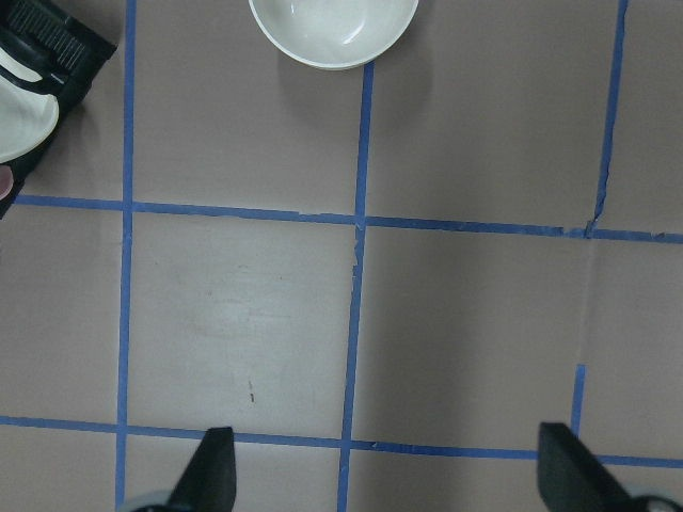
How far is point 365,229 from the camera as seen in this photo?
0.507 metres

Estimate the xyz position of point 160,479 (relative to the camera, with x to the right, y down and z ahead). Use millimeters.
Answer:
(-199, 240, 535)

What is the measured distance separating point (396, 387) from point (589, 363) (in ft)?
0.664

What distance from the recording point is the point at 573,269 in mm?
506

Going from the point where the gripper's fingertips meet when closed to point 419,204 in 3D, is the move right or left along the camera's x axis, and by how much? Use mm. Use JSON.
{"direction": "right", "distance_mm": 64}

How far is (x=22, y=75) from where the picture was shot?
465mm

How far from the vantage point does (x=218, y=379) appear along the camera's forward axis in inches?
20.64

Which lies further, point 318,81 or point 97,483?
point 97,483

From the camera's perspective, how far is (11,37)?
45.5 cm

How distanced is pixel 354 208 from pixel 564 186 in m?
0.212

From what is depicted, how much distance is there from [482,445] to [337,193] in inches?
12.11

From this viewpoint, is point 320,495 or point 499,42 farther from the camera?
point 320,495

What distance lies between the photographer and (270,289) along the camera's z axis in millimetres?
514

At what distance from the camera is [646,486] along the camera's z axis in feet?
1.734

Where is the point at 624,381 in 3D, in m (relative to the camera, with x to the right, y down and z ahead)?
(0.293, 0.129, 0.516)

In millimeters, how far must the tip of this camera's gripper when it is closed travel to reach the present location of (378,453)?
400

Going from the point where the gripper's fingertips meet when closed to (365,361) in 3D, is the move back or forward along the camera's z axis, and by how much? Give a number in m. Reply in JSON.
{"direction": "forward", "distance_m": 0.360}

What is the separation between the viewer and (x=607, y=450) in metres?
0.525

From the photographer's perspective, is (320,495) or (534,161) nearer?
(534,161)

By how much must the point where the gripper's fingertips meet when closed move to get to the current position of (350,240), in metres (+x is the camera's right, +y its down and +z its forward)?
(-0.006, -0.075, 0.348)

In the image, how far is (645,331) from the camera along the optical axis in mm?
511

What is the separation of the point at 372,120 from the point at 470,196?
125 millimetres

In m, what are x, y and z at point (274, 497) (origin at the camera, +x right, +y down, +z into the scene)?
(-0.075, 0.260, 0.536)

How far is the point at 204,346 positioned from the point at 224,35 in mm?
316

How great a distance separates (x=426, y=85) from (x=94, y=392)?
470 millimetres
